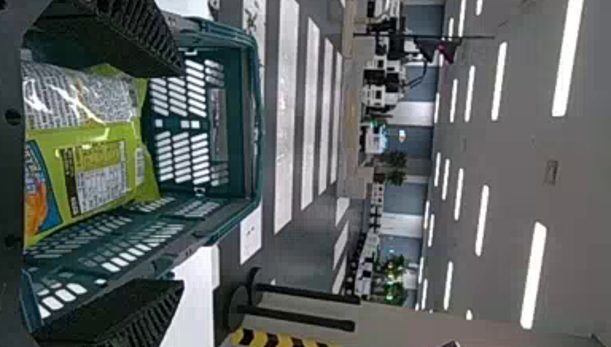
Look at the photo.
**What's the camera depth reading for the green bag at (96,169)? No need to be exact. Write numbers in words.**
thirty-one centimetres

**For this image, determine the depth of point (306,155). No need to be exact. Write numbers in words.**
four hundred twenty-eight centimetres

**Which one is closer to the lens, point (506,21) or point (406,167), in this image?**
point (506,21)

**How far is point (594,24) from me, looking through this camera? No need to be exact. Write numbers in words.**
three hundred one centimetres

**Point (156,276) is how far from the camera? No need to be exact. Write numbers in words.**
twenty-five centimetres

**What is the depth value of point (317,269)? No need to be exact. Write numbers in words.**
five hundred fifty-three centimetres

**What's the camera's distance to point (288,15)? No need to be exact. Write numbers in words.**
three hundred twenty-three centimetres

